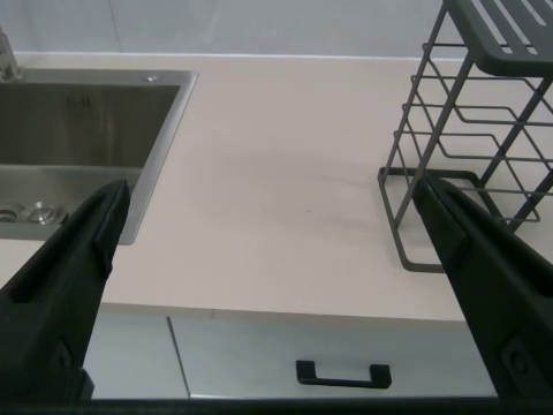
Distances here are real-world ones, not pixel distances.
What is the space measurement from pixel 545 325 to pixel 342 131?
482 millimetres

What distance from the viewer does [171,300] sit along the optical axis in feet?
1.055

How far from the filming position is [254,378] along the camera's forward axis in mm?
438

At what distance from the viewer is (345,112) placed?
0.582 meters

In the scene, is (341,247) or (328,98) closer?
(341,247)

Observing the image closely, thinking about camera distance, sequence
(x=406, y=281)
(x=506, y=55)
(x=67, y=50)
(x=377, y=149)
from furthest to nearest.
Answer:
1. (x=67, y=50)
2. (x=377, y=149)
3. (x=406, y=281)
4. (x=506, y=55)

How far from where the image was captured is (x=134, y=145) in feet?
2.200

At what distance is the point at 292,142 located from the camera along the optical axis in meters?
0.513

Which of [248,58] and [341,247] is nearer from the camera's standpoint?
[341,247]

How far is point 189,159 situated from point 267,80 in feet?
0.862

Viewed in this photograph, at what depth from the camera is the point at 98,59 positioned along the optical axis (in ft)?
2.310

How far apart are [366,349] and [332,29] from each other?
0.593 m

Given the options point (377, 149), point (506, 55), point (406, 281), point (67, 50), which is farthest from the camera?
point (67, 50)

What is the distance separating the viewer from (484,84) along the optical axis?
27.35 inches

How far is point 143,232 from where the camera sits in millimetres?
378

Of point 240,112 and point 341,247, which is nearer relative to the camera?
point 341,247

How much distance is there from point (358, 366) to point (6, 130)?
2.307 feet

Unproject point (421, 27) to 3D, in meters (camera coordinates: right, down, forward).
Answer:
(0.273, -0.343, 0.739)

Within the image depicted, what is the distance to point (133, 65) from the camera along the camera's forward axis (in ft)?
2.259

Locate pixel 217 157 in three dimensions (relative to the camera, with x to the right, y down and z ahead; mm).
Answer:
(-77, -64, 480)

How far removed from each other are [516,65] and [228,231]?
269 mm

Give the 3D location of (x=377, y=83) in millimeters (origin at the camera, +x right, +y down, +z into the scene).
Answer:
(173, -215, 671)

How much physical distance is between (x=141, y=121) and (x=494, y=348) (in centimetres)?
65.5
